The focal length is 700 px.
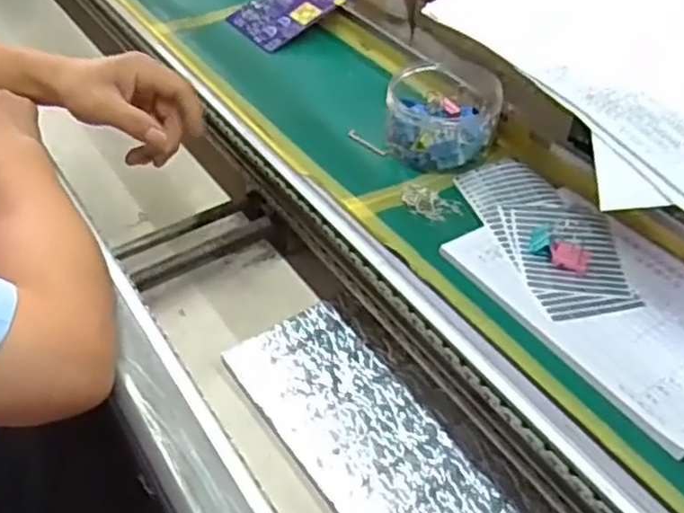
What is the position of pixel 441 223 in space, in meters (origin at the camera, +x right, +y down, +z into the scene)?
(0.078, -0.027, 0.579)

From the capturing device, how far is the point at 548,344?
1.628 feet

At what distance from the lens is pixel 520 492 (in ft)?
1.764

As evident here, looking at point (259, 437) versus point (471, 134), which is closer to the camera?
point (259, 437)

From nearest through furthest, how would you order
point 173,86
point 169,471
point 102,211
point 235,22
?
point 169,471, point 173,86, point 102,211, point 235,22

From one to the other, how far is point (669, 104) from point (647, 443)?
0.221m

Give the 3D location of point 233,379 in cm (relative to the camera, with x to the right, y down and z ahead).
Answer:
(-9.3, 10.4, 58.9)

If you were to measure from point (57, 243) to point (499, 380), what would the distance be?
30.4 cm

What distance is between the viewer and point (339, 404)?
0.579m

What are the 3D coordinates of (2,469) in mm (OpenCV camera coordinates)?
(-317, 200, 626)

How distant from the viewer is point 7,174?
0.502 meters

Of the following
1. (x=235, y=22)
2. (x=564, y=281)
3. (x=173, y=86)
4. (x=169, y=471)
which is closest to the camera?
(x=169, y=471)

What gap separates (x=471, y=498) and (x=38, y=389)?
31.5cm

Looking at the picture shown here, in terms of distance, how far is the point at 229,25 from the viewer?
0.789 metres

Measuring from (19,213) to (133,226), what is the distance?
0.809 feet

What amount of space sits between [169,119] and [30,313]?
26.7cm

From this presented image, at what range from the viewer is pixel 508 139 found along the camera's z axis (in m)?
0.652

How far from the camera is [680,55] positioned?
541 millimetres

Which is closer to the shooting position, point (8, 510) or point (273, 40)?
point (8, 510)

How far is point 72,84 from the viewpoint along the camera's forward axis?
0.587 m

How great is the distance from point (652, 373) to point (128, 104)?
450 millimetres

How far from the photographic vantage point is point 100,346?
1.438 ft
